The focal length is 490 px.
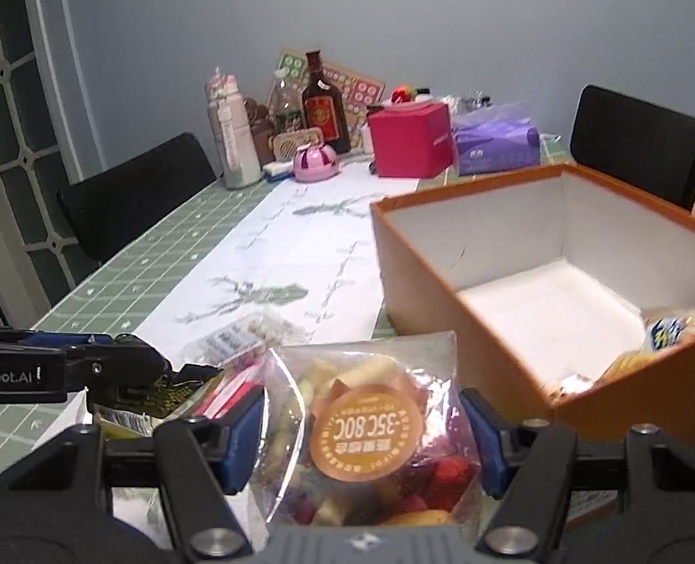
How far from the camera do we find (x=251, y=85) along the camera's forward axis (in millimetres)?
1187

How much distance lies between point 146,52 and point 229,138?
49.7 centimetres

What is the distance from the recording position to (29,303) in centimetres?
195.3

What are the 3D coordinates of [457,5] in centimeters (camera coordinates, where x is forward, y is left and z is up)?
(98.5, -24.2, 62.1)

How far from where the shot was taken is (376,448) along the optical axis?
0.117 meters

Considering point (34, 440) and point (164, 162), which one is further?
point (164, 162)

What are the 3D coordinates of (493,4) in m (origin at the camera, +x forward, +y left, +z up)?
(0.965, -0.321, 0.620)

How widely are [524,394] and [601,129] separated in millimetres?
784

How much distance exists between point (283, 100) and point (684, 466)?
1.215m

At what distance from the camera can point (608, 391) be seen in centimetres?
19.7

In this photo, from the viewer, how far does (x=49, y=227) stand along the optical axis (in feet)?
5.671

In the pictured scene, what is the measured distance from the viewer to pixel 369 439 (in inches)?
4.69

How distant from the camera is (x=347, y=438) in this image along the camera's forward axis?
120 mm

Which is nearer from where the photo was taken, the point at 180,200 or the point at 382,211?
the point at 382,211

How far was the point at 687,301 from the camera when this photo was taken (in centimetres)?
33.9

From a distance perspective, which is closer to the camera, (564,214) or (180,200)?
(564,214)

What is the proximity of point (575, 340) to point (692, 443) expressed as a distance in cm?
16.8

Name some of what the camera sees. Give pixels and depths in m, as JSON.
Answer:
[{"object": "fruit bag", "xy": [368, 430], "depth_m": 0.121}, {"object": "orange box", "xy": [662, 396], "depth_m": 0.213}]
